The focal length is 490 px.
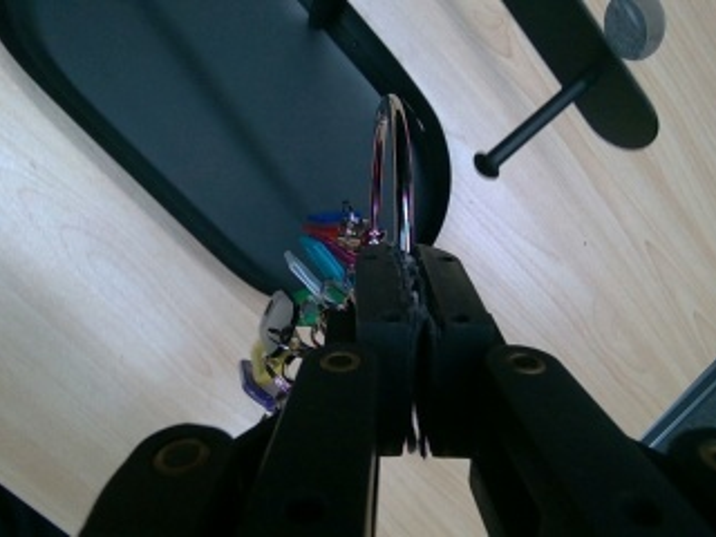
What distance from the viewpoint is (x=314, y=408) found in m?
0.063

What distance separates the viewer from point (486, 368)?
74 mm

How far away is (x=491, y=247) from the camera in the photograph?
339 millimetres

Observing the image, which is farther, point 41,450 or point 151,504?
point 41,450

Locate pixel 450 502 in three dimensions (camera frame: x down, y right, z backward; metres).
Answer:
(0.174, 0.069, -0.359)

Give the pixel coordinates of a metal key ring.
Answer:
(394, 168)

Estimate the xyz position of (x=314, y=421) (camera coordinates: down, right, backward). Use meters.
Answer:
(0.019, -0.005, -0.061)

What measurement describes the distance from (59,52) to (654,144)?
396 mm

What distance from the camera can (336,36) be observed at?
11.70 inches

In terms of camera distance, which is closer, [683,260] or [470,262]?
[470,262]

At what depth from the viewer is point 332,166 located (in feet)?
1.009

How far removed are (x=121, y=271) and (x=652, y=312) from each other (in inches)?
14.97

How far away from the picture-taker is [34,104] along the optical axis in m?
0.277

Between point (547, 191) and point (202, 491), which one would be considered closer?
point (202, 491)

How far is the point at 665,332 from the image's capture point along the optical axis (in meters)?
0.376

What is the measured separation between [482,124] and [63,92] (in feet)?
0.842

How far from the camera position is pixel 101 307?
295mm

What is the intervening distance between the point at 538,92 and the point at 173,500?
0.348 metres
